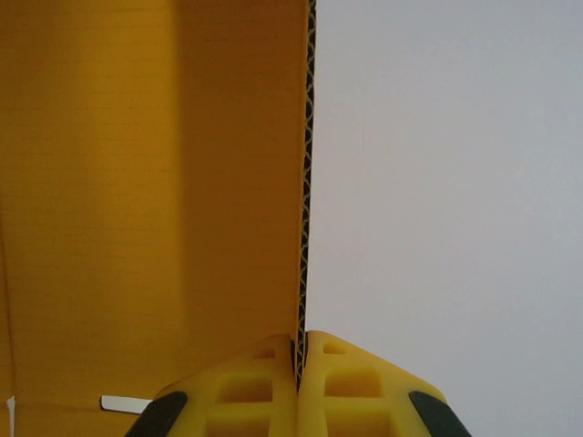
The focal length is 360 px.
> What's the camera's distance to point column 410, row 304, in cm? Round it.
Approx. 43 cm
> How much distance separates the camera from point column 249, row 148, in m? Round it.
Approx. 0.12 m
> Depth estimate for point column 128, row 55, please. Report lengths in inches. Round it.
Approx. 5 in
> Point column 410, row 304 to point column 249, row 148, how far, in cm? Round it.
Approx. 36 cm
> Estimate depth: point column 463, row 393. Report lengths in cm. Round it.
Approx. 43 cm
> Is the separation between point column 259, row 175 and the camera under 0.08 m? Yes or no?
No
